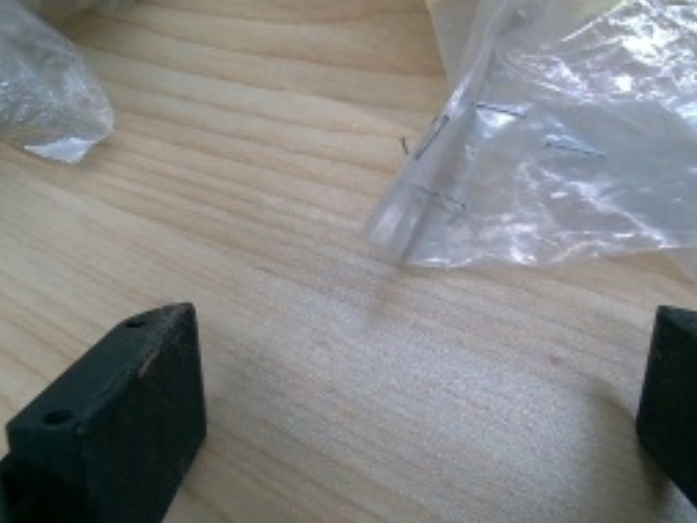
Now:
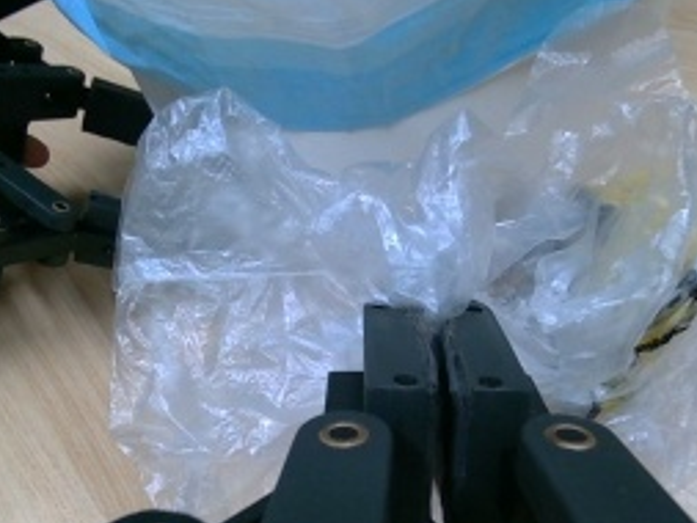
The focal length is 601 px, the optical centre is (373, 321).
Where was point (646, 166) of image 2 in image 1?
out of view
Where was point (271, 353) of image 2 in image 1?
out of view
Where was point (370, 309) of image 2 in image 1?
out of view
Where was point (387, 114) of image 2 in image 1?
out of view
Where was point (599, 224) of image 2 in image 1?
out of view
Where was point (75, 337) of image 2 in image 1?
out of view
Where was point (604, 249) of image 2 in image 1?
out of view
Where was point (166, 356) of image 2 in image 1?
out of view
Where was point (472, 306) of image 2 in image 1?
out of view
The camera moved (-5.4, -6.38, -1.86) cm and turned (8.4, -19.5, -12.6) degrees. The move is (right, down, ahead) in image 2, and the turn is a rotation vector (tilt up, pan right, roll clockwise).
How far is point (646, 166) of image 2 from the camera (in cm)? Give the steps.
In image 1: out of view, so can't triangulate
Depth ≈ 12.9 cm
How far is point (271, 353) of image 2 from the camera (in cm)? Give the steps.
In image 1: out of view, so can't triangulate
Depth ≈ 12.9 cm
